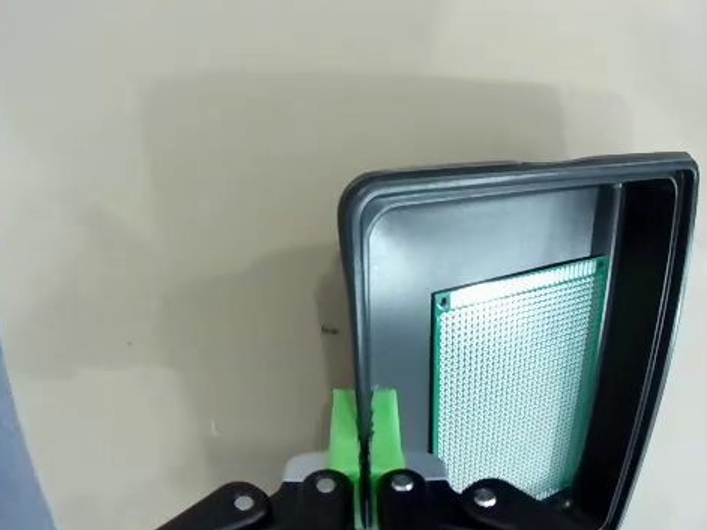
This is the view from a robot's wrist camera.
am i right that the surface at [425, 386] is further from camera than the surface at [494, 497]
[A] Yes
[B] No
=> A
Find the real distance, not the image one, between the BCB at pixel [517, 371] and the surface at [386, 144].
[A] 244mm
[B] 148mm
[C] 90mm
=> C
What is the depth value of the BCB at pixel [517, 371]?
[A] 96mm
[B] 342mm
[C] 181mm
[D] 51mm
=> C
What is the distance between the camera and the surface at [62, 485]?
[A] 364mm
[B] 169mm
=> B
